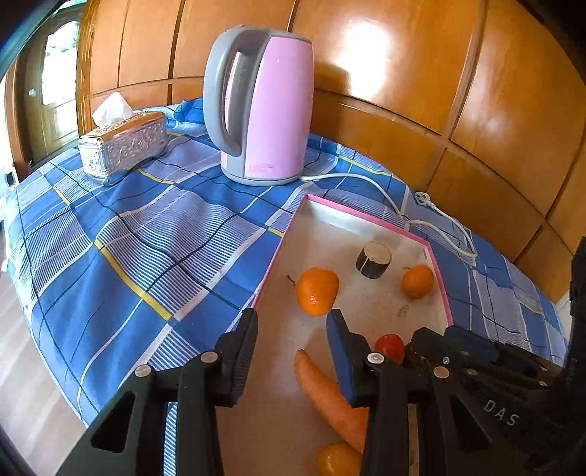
Operator: quick q: the carrot seen at (330, 395) under 0.2 metres from the cam? (yes/no)
Robot: yes
Operator: From this vantage point, how far off is the kettle seen at (263, 106) (m)?
Robot: 0.241
Operator: Camera distance of pixel (384, 104) (m)?
Robot: 0.350
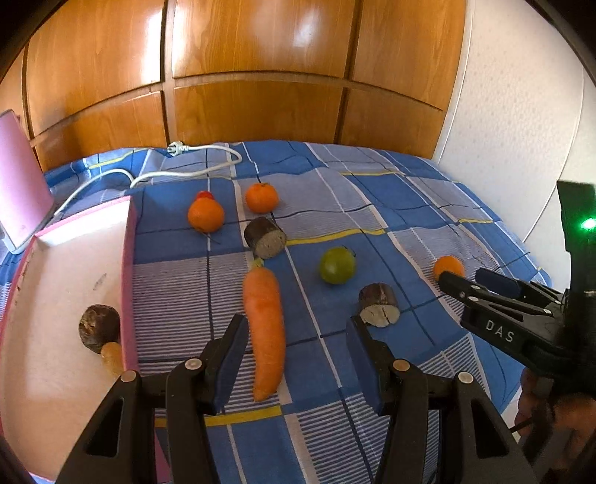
Operator: quick q: the long carrot seen at (265, 328) under 0.28 metres from the cam? (yes/no)
Robot: yes
Operator: From this vantage point, how far off is the small red fruit seen at (204, 194) (m)?
Robot: 0.242
Operator: Camera distance of the green fruit seen at (337, 265) (m)?
Robot: 0.187
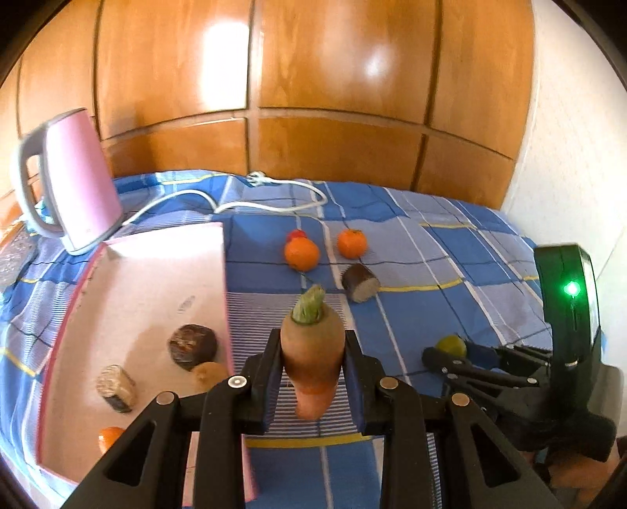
Operator: quick q: the pink tray seen at (157, 282) under 0.31 metres from the cam? (yes/no)
Robot: yes
Operator: From this vantage point, how far off is the carrot seen at (310, 352) (m)?
Robot: 0.095
Operator: Camera distance of pixel (126, 363) (m)?
Robot: 0.154
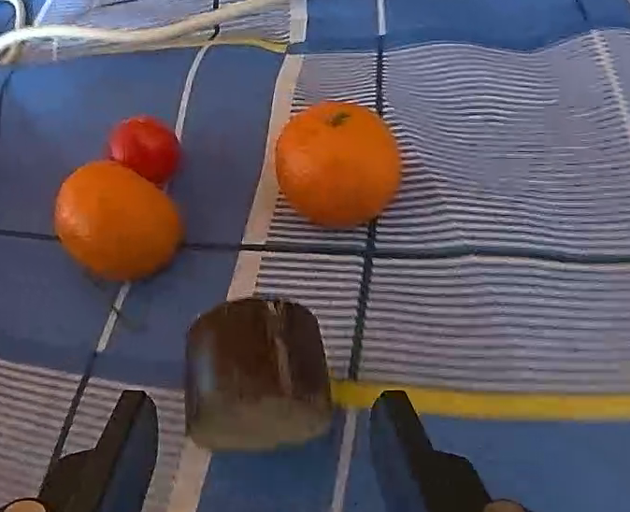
Operator: quick q: the red fruit seen at (143, 150) under 0.3 metres from the cam? (yes/no)
Robot: yes
Operator: From this vantage point, how far off is the blue checked cloth seen at (603, 253) (m)?
Robot: 0.154
Operator: Camera distance of pixel (489, 228) (m)?
Robot: 0.166
